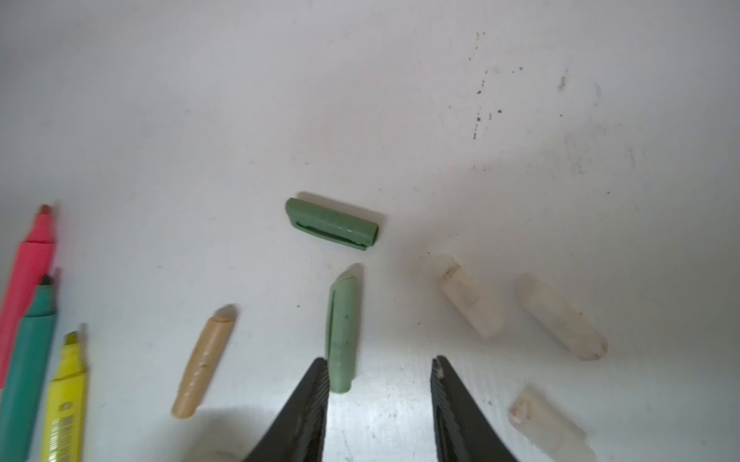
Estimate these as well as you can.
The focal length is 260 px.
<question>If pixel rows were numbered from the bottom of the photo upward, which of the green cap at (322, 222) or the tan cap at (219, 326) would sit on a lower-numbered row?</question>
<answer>The tan cap</answer>
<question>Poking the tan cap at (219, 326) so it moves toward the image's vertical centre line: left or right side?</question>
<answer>Left</answer>
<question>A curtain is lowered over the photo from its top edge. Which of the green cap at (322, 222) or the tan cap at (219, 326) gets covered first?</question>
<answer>The green cap</answer>
